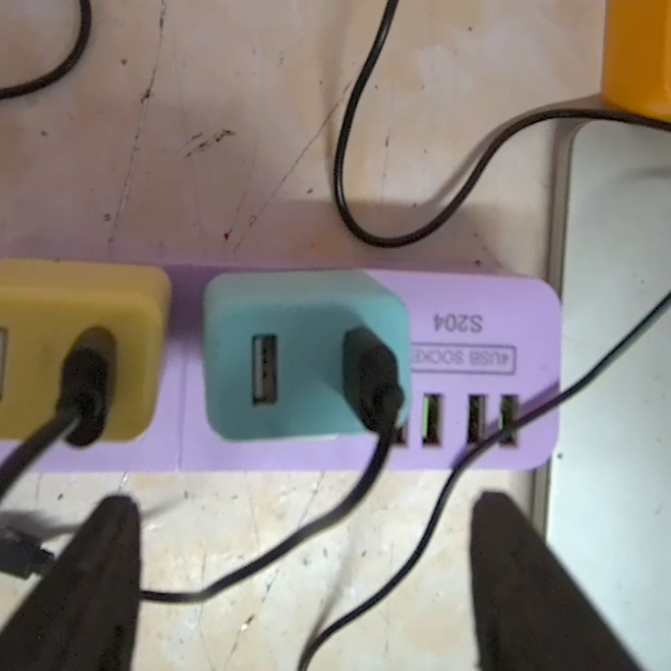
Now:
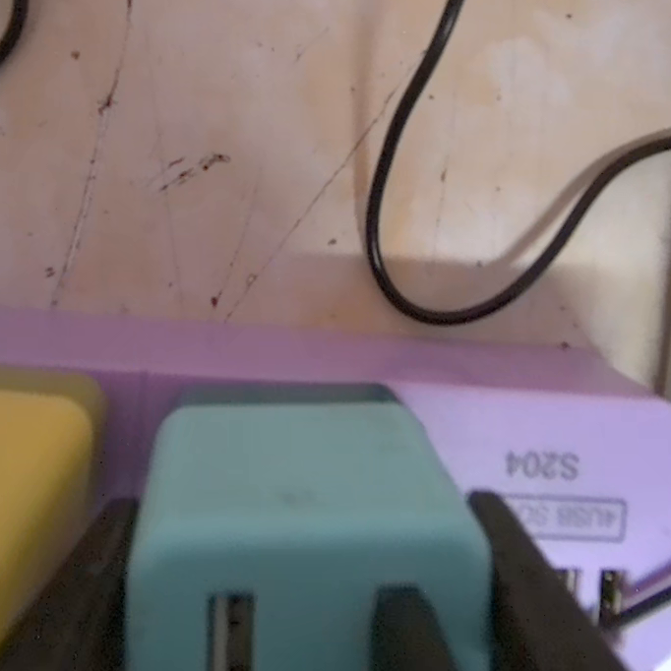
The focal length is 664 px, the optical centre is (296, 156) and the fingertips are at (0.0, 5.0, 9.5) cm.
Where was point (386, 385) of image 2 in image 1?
[350, 268]
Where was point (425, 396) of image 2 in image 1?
[377, 277]
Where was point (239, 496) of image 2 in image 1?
[265, 295]
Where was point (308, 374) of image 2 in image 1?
[299, 265]
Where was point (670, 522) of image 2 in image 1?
[546, 361]
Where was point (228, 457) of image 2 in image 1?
[253, 282]
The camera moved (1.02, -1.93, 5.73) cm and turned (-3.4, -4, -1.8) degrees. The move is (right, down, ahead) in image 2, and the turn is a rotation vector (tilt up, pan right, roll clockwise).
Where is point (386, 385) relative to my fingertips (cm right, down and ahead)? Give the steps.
Match in image 1: (350, 268)
Lens distortion: small
With the camera's turn undone = (350, 268) rotated by (3.4, 4, 1.8) degrees = (393, 231)
Disparity in y = 231 - 385 = -154 px
Pixels from centre = 231 - 156 = 75 px
Depth = (focal length * move down - pixels from centre * move ahead) / disparity = (664 * (-1.93) - 75 * 5.73) / (-154) = (-1281.52 - 429.75) / (-154) = -1711.27 / (-154) = 11.1 cm
Right of the camera: about 1.5 cm
Down from the camera: about 3.6 cm
Offset = (right, down, depth) - fingertips = (1.5, 3.6, 11.1) - (0.0, 5.0, 9.5) = (1.5, -1.4, 1.6) cm
Would closing now pinch that exact spot? no
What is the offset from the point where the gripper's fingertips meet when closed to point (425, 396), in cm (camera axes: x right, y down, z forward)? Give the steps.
Match in image 1: (377, 277)
Lens distortion: small
With the camera's turn undone = (377, 277) rotated by (3.4, 4, 1.8) degrees = (420, 241)
Disparity in y = 241 - 396 = -155 px
Pixels from centre = 241 - 156 = 85 px
Depth = (focal length * move down - pixels from centre * move ahead) / disparity = (664 * (-1.93) - 85 * 5.73) / (-155) = (-1281.52 - 487.05) / (-155) = -1768.57 / (-155) = 11.4 cm
Right of the camera: about 2.2 cm
Down from the camera: about 3.9 cm
Offset = (right, down, depth) - fingertips = (2.2, 3.9, 11.4) - (0.0, 5.0, 9.5) = (2.2, -1.1, 1.9) cm
Would closing now pinch that exact spot? no
